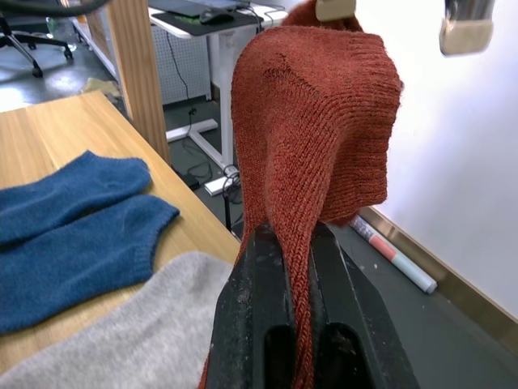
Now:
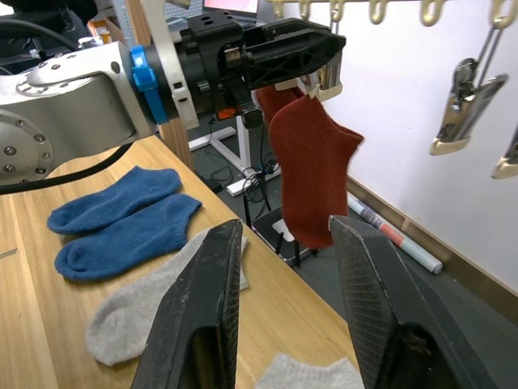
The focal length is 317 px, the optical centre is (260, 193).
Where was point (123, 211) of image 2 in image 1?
[58, 216]
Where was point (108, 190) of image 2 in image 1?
[42, 184]
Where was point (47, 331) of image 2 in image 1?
out of view
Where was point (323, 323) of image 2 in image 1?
out of view
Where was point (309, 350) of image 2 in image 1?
out of view
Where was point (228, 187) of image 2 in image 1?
[206, 185]
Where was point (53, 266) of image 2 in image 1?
out of view
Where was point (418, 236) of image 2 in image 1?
[412, 251]
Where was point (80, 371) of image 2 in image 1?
out of view
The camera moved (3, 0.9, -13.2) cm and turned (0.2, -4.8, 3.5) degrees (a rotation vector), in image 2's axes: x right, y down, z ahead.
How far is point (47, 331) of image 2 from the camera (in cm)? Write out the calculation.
Same point in image 1: out of view, so can't triangulate
Depth ≈ 31.4 cm
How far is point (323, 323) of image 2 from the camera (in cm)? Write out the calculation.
Same point in image 1: out of view, so can't triangulate
Depth ≈ 30.6 cm
